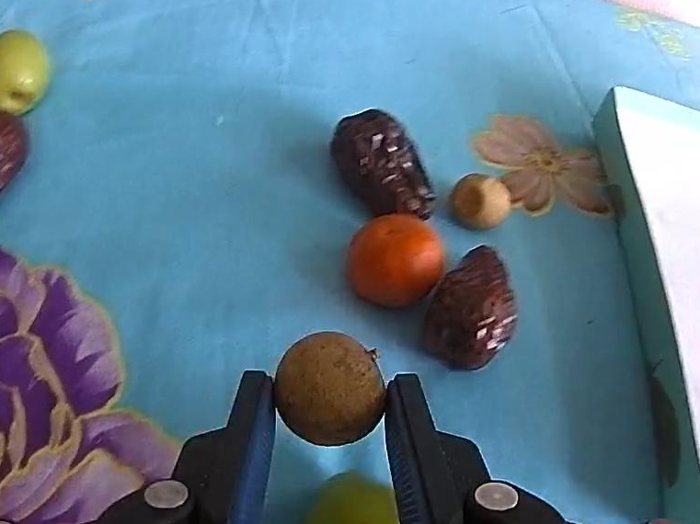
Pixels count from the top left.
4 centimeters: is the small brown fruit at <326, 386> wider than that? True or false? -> False.
